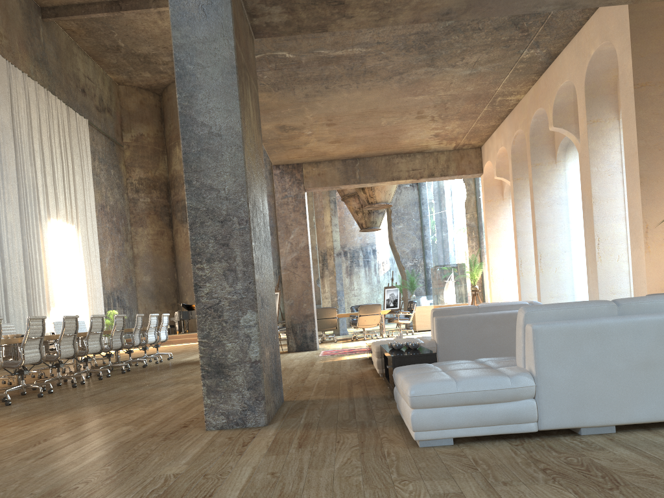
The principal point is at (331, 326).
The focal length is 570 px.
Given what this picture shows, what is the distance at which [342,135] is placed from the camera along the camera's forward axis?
10021 millimetres

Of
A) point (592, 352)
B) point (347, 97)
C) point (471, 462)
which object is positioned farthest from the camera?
point (347, 97)

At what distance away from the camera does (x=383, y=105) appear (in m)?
8.70

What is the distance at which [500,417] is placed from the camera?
3.06 meters

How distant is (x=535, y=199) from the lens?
8.76m

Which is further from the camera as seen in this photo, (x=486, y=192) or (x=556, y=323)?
(x=486, y=192)

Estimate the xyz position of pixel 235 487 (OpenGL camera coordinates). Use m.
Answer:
(-0.45, -0.75, -2.64)

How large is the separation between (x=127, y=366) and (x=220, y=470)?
29.1 feet

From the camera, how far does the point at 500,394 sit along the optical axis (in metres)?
3.05

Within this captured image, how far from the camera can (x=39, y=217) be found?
17411 millimetres

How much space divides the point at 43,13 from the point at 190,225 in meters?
19.6

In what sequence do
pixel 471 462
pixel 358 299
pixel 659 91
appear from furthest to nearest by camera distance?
pixel 358 299, pixel 659 91, pixel 471 462

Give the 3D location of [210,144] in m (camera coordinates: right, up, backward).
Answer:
(-0.86, 1.28, -4.02)

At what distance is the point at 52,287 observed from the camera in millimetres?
17788

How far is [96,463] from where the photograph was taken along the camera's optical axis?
334 cm

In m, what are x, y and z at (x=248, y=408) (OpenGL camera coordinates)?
(-0.59, -0.59, -4.06)

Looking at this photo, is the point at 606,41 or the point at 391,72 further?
the point at 391,72

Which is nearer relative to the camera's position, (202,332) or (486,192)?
(202,332)

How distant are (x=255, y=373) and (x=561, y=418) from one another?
6.70 feet

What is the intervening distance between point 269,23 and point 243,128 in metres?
1.41

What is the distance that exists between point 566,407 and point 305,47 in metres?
5.32

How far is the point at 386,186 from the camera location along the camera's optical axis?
15.9 meters

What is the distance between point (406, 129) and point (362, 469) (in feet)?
27.6
